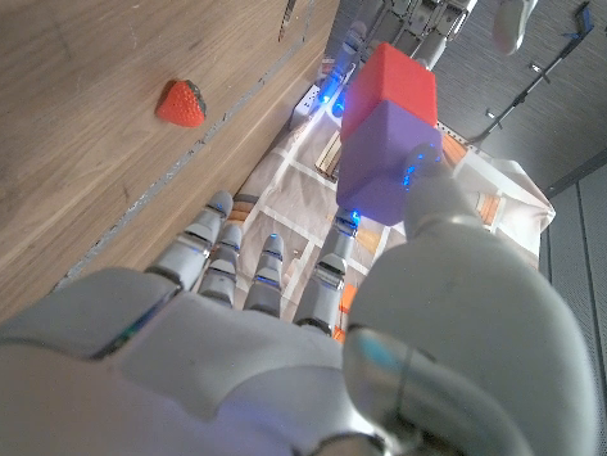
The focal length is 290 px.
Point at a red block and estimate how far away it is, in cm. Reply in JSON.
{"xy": [394, 78], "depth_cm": 14.3}
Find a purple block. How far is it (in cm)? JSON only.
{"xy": [392, 132], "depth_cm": 12.8}
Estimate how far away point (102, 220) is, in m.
0.303
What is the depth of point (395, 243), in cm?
72.9
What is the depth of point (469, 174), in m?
0.903
